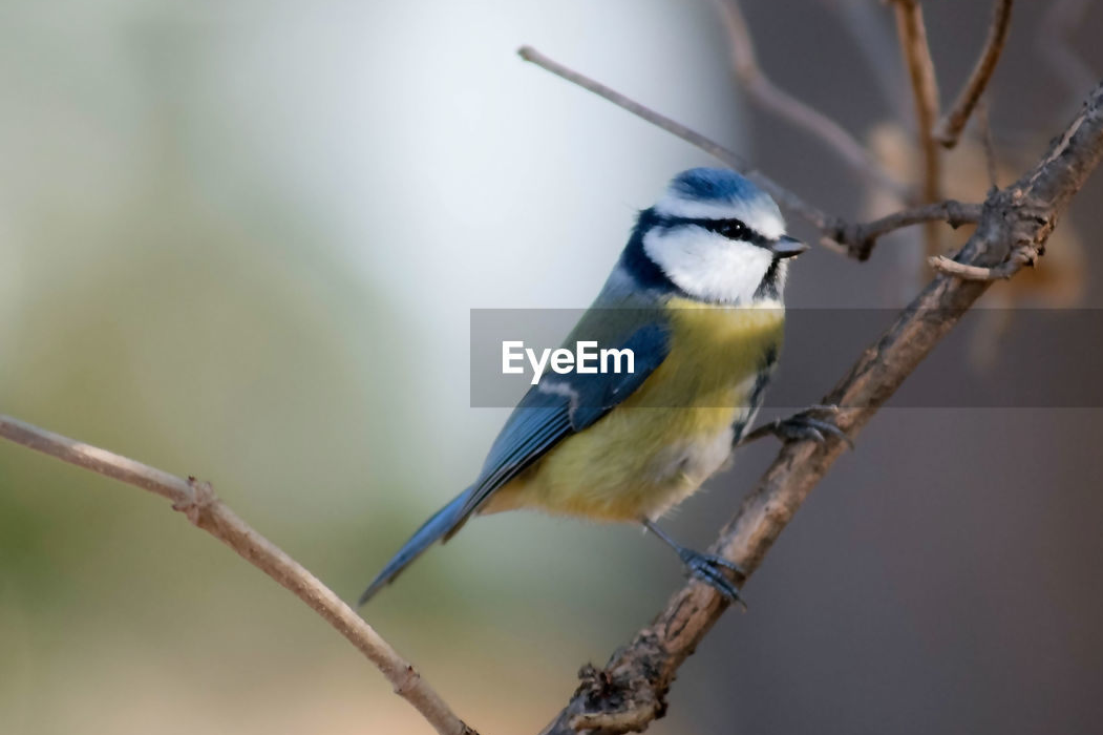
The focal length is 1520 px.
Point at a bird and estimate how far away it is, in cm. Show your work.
Location: (670, 382)
Edge pixels: (363, 604), (778, 208)
Size in pixels = sqrt((778 - 363)**2 + (604 - 208)**2) = 574 px
Physical size ~ 11.0 cm
Distance = focal length * physical size / size in pixels = 1520 * 11.0 / 574 = 29.1 cm
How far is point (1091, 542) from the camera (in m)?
0.365
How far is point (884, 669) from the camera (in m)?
0.388
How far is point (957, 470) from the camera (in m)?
0.382
